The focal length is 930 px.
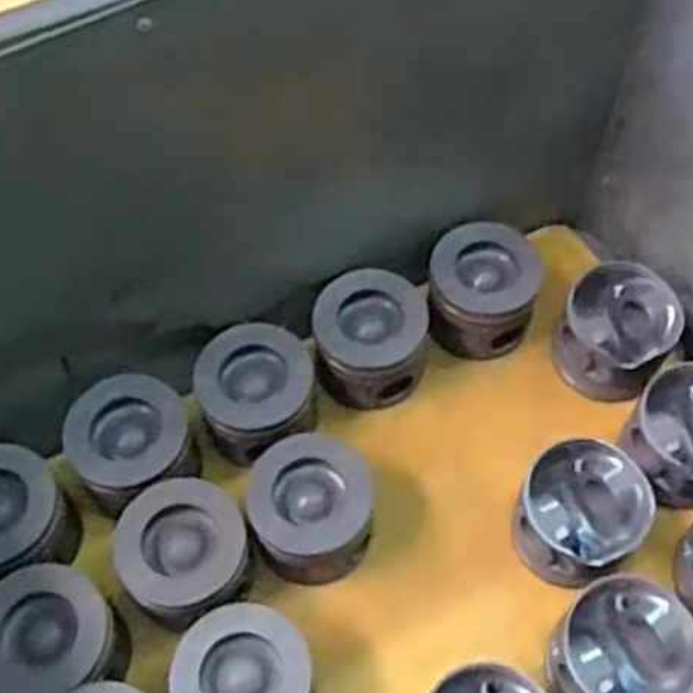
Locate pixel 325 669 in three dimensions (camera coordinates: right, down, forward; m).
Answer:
(-0.015, 0.231, 0.666)

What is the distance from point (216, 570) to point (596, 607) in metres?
0.26

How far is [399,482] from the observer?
73.6 centimetres

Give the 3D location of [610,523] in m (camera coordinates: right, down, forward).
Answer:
(0.189, 0.127, 0.661)

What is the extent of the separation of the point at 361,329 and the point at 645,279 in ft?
0.75

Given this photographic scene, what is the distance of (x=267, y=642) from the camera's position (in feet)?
1.99

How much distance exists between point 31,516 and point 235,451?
15.6 cm

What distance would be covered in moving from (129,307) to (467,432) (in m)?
0.28

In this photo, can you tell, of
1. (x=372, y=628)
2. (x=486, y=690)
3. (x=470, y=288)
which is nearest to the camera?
(x=486, y=690)

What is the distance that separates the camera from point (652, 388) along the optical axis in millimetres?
730

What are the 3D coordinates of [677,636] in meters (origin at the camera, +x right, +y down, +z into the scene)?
(0.216, 0.189, 0.602)

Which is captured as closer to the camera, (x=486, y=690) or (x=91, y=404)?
(x=486, y=690)

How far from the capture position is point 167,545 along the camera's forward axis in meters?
0.65

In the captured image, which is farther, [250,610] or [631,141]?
[631,141]

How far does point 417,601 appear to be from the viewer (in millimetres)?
692

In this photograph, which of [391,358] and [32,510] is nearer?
[32,510]

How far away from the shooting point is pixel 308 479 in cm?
66.5

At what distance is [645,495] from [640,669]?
118mm

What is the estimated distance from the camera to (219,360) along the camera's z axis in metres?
0.71

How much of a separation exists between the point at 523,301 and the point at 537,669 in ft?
0.91

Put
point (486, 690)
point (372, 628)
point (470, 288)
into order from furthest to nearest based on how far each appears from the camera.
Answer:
point (470, 288) → point (372, 628) → point (486, 690)

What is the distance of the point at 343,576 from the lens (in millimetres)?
702

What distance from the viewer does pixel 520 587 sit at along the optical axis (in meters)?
0.68
